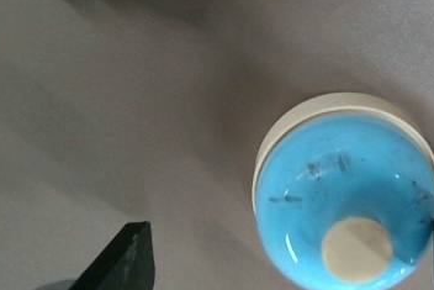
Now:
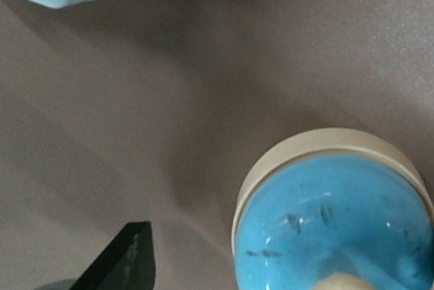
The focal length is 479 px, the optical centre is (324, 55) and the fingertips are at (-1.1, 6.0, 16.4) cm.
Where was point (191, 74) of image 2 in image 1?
[211, 41]
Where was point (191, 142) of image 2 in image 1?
[211, 106]
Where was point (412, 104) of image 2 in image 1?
[409, 90]
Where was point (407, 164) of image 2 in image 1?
[415, 127]
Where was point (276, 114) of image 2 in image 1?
[289, 84]
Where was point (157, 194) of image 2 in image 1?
[179, 154]
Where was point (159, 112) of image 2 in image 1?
[181, 77]
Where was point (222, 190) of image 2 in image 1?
[239, 154]
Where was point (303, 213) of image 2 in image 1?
[322, 163]
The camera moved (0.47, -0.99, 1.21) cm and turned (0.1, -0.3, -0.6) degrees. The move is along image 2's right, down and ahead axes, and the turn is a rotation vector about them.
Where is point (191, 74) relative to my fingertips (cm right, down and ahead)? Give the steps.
Same point in image 1: (211, 41)
Lens distortion: small
Without the rotation = (211, 41) rotated by (-0.1, 0.3, 0.6) degrees = (214, 41)
Disparity in y = 41 - 74 = -33 px
Pixels from centre = 41 - 55 = -14 px
Depth = (focal length * move down - pixels from centre * move ahead) / disparity = (479 * (-0.99) - (-14) * 1.21) / (-33) = (-474.21 - (-16.94)) / (-33) = -457.27 / (-33) = 13.9 cm
Right of the camera = (x - centre x) * depth / focal length = (191 - 324) * 13.9 / 479 = -3.9 cm
Down from the camera = (y - centre y) * depth / focal length = (74 - 55) * 13.9 / 479 = 0.6 cm
From the fingertips = (right, down, depth) - fingertips = (-3.9, 0.6, 13.9) - (-1.1, 6.0, 16.4) = (-2.8, -5.4, -2.5) cm
Between the fingers? no
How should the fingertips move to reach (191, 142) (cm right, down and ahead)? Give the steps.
Same point in image 1: (211, 106)
Lens distortion: small
Without the rotation = (211, 106) rotated by (-0.1, 0.3, 0.6) degrees = (213, 106)
Disparity in y = 106 - 142 = -36 px
Pixels from centre = 106 - 55 = 51 px
Depth = (focal length * move down - pixels from centre * move ahead) / disparity = (479 * (-0.99) - 51 * 1.21) / (-36) = (-474.21 - 61.71) / (-36) = -535.92 / (-36) = 14.9 cm
Right of the camera = (x - centre x) * depth / focal length = (191 - 324) * 14.9 / 479 = -4.1 cm
Down from the camera = (y - centre y) * depth / focal length = (142 - 55) * 14.9 / 479 = 2.7 cm
From the fingertips = (right, down, depth) - fingertips = (-4.1, 2.7, 14.9) - (-1.1, 6.0, 16.4) = (-3.0, -3.3, -1.5) cm
Between the fingers? no
